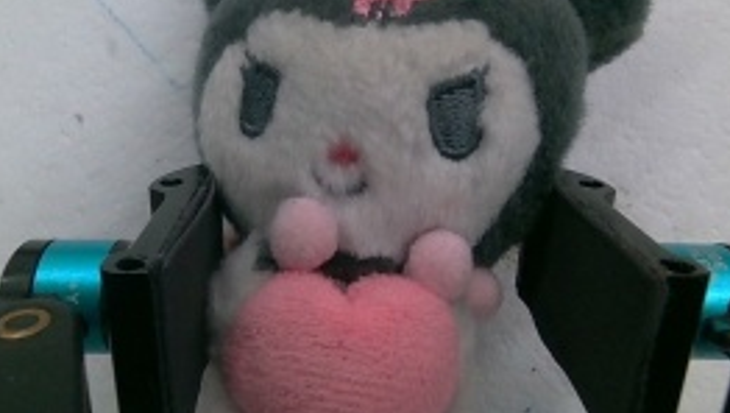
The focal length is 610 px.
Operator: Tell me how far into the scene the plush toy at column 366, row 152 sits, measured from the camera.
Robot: 7.2 cm
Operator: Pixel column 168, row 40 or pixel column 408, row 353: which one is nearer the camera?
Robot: pixel column 408, row 353
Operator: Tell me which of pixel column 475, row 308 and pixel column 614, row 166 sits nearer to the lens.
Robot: pixel column 475, row 308
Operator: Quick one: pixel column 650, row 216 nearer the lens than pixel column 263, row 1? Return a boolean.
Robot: false
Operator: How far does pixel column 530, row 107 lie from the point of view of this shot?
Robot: 7.8 cm
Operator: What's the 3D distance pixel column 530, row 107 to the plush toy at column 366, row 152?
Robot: 2.2 cm
